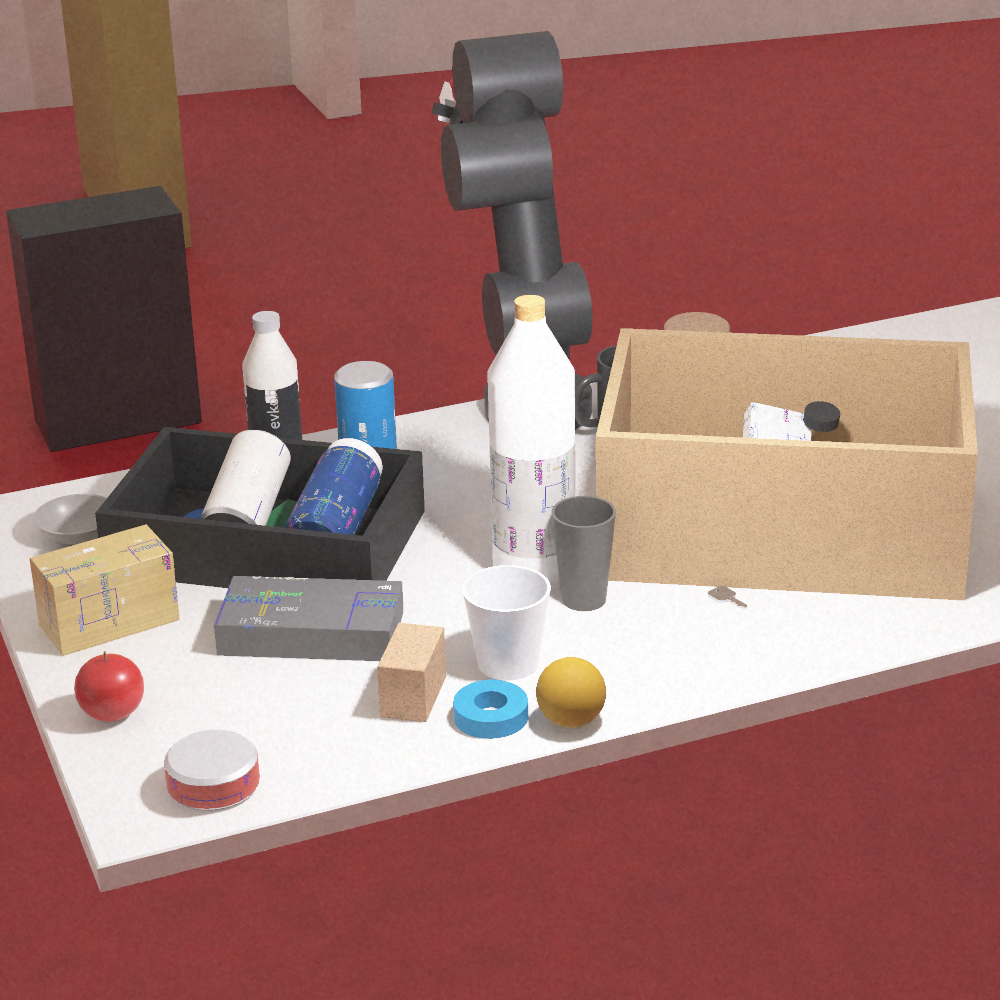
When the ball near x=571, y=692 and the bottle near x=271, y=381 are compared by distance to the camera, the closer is the ball.
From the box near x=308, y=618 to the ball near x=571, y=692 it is 30 cm.
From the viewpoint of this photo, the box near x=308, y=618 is 227 cm away.
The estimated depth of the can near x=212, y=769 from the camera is 206 cm.
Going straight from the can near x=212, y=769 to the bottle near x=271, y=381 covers 61 cm.
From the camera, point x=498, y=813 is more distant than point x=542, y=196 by 46 cm.
